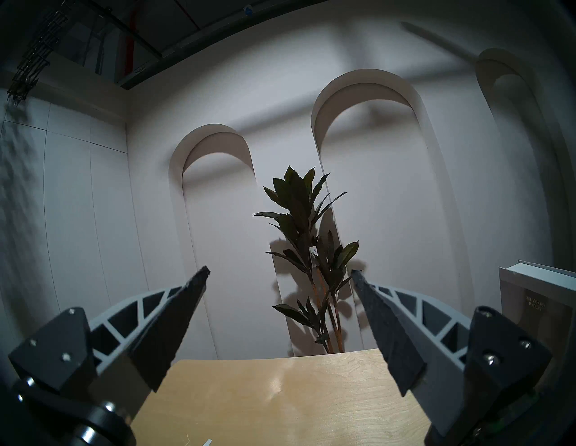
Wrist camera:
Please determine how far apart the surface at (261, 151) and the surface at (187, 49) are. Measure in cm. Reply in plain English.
Straight line: 140 cm.
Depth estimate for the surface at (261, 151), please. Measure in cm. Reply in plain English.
Close to 163 cm.
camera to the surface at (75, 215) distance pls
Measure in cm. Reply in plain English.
Depth: 134 cm.
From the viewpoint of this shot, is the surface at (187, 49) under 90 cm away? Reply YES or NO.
NO
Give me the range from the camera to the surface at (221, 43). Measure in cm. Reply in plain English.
Estimated at 176 cm.
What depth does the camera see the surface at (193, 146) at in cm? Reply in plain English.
Somewhere near 198 cm.
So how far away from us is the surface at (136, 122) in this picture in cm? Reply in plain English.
Somewhere near 196 cm.
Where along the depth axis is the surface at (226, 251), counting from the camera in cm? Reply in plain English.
The depth is 188 cm.
